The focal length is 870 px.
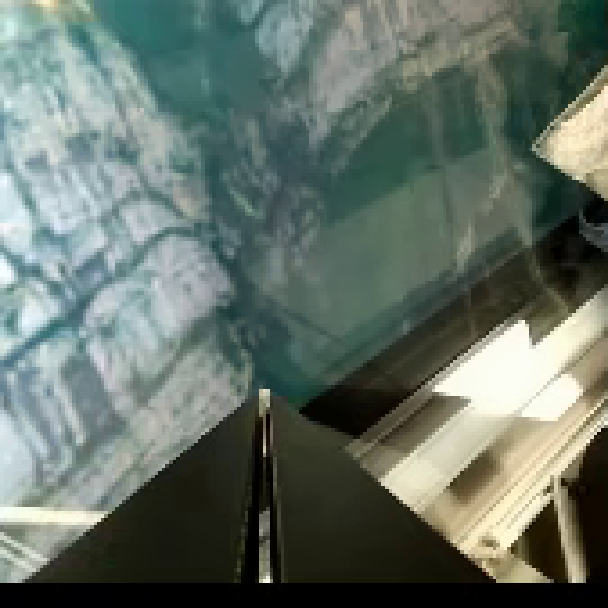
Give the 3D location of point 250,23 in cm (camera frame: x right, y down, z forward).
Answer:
(-2.8, -14.9, 45.5)

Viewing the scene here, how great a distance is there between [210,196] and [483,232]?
0.26 m

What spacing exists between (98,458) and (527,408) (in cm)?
39.3

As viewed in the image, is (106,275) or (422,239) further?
(422,239)

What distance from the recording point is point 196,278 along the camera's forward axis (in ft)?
1.45

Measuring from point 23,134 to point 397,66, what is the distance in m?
0.26

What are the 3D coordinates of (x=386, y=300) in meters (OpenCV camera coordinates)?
(0.053, -0.002, 0.559)

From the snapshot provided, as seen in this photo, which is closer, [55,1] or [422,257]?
[55,1]

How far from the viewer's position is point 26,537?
385 mm

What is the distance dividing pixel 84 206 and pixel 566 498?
1.588 ft

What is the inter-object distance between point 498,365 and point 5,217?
1.354 feet

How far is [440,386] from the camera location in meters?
0.61

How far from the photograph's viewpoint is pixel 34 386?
0.38 meters

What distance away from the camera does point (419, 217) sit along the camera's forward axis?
576 millimetres

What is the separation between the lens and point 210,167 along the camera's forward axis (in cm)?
44.3

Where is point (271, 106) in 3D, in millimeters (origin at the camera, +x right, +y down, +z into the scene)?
(-18, -108, 470)

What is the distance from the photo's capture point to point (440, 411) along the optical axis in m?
0.61

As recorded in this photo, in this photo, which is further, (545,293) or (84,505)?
(545,293)

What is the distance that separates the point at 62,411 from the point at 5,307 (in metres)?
0.06

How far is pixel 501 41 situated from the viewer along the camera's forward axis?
2.058ft

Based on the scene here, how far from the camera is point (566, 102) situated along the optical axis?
0.70 meters
